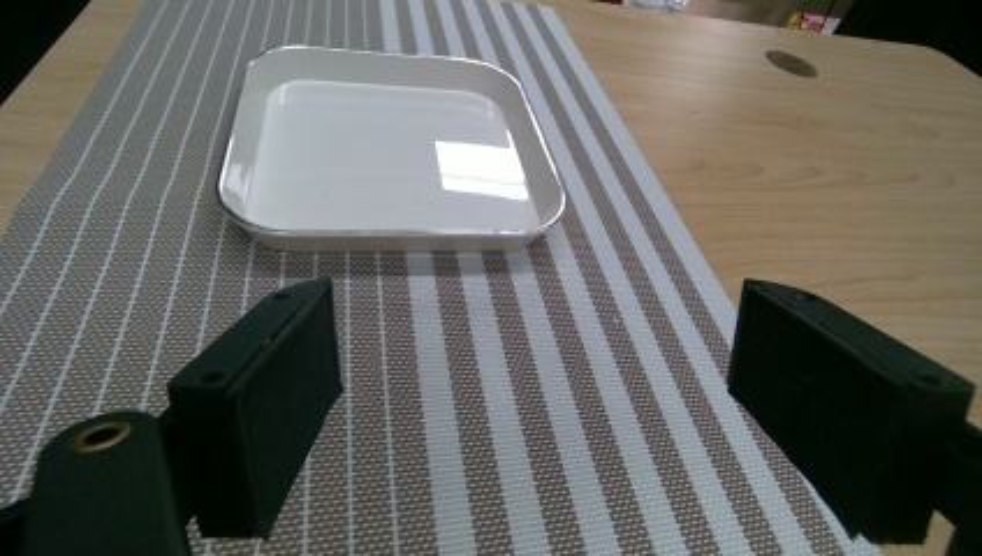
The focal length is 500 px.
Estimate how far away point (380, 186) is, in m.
0.25
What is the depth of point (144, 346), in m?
0.17
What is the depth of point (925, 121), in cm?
42.6
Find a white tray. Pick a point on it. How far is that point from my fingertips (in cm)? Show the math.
Where the fingertips would meet: at (534, 311), depth ≈ 11.4 cm
White tray: at (387, 156), depth ≈ 26.3 cm
Forward = object depth − fingertip depth = 26.3 − 11.4 = 14.9 cm
Right of the fingertips ≈ -6.4 cm
Down from the fingertips ≈ -7.1 cm
Total distance = √(forward² + right² + down²) = √(14.9² + (-6.4)² + (-7.1)²) = 17.7 cm
